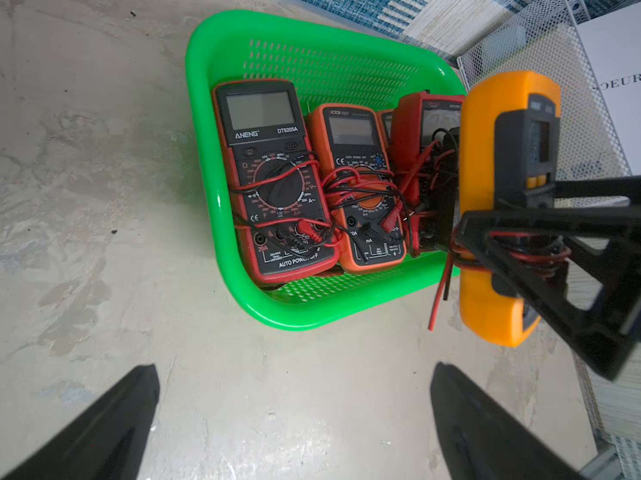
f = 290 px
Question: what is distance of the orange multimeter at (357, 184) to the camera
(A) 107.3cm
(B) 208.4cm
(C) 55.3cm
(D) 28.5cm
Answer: D

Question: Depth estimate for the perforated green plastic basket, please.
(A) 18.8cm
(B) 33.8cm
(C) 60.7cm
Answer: B

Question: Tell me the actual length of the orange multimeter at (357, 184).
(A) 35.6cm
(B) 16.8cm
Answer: B

